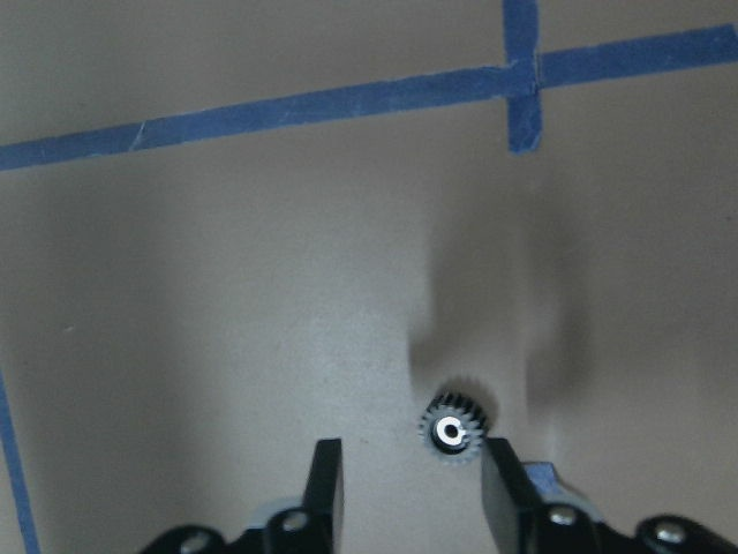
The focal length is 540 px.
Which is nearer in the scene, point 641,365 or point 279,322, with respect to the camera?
point 641,365

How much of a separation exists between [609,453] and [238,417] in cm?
13.5

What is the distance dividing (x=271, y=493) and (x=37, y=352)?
0.404 feet

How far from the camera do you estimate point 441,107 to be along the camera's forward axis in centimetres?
16.8

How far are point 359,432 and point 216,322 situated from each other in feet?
0.226

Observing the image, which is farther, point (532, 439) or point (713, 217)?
point (532, 439)

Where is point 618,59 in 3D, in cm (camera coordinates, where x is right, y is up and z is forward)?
(7.0, 6.1, 15.1)

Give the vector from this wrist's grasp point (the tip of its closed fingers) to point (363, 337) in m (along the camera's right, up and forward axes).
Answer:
(-0.014, 0.036, 0.030)

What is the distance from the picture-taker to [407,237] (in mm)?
179

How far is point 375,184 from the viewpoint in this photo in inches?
7.03

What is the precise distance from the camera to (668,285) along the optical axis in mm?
158

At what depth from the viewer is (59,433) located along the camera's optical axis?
24.3 cm

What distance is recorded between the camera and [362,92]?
174 millimetres

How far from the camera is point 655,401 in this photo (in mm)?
165

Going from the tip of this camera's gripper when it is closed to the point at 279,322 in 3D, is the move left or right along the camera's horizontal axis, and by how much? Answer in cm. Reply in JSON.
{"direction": "left", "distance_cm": 4.6}

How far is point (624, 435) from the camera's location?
170 millimetres

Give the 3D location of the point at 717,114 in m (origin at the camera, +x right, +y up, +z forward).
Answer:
(0.095, 0.045, 0.147)

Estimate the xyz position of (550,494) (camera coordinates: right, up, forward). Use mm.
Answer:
(59, -72, 178)

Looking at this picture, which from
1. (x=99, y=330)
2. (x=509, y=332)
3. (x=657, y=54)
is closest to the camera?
(x=657, y=54)

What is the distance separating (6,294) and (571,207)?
0.237 meters

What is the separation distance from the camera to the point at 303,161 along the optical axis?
0.605ft

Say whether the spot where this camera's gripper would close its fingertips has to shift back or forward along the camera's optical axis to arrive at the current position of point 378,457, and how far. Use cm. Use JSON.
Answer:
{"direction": "forward", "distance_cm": 3.7}

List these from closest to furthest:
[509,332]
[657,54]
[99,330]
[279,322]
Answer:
[657,54] → [509,332] → [279,322] → [99,330]

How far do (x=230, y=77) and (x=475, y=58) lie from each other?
0.084m

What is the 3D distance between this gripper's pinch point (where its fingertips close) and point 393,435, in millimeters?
34

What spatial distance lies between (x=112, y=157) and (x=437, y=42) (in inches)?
5.13

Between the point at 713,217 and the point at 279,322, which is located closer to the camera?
the point at 713,217
